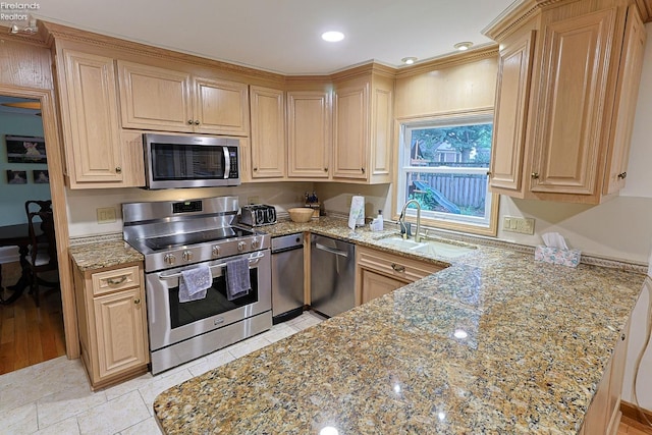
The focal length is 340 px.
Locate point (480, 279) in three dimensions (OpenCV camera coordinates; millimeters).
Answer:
(814, 328, 1811)

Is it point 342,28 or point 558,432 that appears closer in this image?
point 558,432

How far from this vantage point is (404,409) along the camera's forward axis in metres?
0.84

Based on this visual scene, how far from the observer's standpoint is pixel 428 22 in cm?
203

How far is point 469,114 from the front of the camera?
8.50 feet

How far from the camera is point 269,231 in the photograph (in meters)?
3.05

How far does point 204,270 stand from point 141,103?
1.29 meters

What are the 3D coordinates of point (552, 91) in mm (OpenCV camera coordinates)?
(1129, -629, 1710)

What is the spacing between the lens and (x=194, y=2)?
1787 mm

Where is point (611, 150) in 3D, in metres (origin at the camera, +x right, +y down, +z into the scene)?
(1.33, -0.31, 1.60)

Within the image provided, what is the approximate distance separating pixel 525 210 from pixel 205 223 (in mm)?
2588

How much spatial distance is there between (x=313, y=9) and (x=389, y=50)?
2.81 feet

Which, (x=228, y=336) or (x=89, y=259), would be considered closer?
(x=89, y=259)

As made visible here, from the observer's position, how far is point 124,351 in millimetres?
2342

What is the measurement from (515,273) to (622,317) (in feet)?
1.84

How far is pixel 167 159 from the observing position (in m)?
2.55

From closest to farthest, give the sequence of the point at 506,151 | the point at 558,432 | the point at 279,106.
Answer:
the point at 558,432, the point at 506,151, the point at 279,106

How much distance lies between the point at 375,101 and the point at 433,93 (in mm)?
479

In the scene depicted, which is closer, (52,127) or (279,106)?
(52,127)

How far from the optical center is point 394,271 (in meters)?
2.56

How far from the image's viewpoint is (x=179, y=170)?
262 centimetres

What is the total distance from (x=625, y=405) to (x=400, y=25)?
272cm

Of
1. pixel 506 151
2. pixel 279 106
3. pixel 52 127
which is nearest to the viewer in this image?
pixel 506 151
